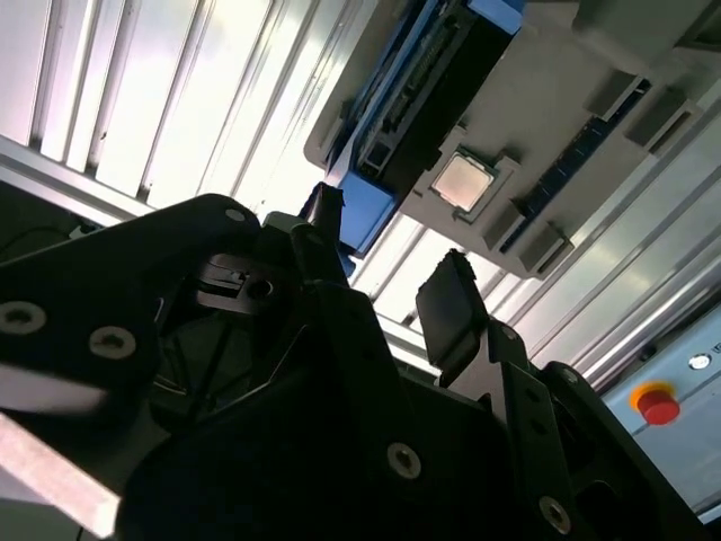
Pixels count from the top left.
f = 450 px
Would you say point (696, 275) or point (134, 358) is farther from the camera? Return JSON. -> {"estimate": "point (696, 275)"}
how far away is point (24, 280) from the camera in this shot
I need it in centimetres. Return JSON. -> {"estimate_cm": 7}
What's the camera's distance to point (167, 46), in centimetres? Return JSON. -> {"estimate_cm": 29}
